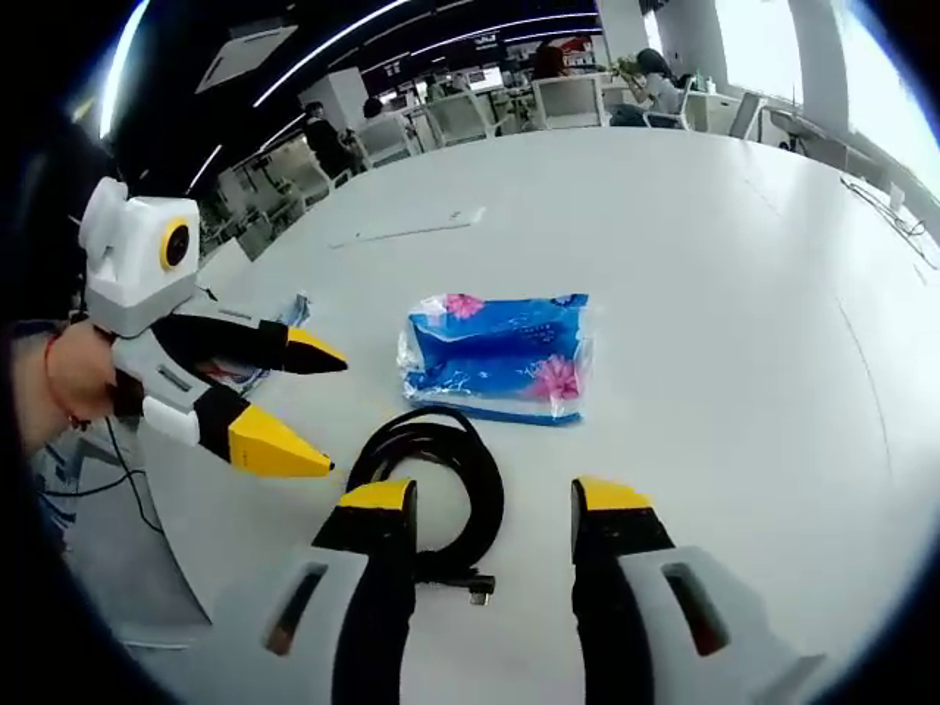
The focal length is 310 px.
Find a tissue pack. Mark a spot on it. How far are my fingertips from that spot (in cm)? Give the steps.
Where the fingertips would meet: pixel (511, 470), depth ≈ 12.8 cm
Tissue pack: pixel (503, 356), depth ≈ 21.4 cm
Ahead = object depth − fingertip depth = 21.4 − 12.8 = 8.6 cm
Right of the fingertips ≈ 0.0 cm
Down from the fingertips ≈ -4.7 cm
Total distance = √(ahead² + right² + down²) = √(8.6² + 0.0² + (-4.7)²) = 9.8 cm
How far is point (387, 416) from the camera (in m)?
0.226
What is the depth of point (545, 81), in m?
1.424
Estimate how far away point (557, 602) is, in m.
0.115
